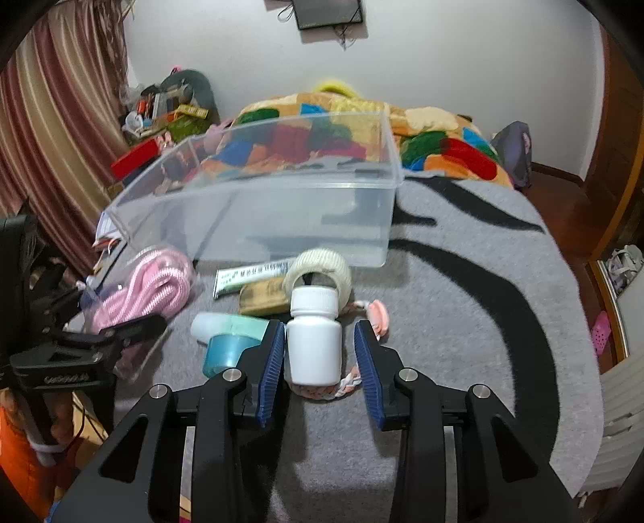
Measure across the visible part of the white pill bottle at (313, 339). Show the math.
Real size ≈ 5.0 cm
Endpoints: (312, 386), (316, 286)
Size in pixels = √((316 - 312)² + (386 - 286)²) = 100 px
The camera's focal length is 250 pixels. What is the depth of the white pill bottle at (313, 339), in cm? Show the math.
Distance = focal length · real size / size in pixels = 250 · 5.0 / 100 = 12.5 cm
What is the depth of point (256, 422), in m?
0.064
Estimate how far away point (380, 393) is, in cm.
7.2
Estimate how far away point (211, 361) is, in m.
0.109
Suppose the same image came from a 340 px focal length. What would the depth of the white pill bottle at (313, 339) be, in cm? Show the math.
Distance = focal length · real size / size in pixels = 340 · 5.0 / 100 = 17.0 cm
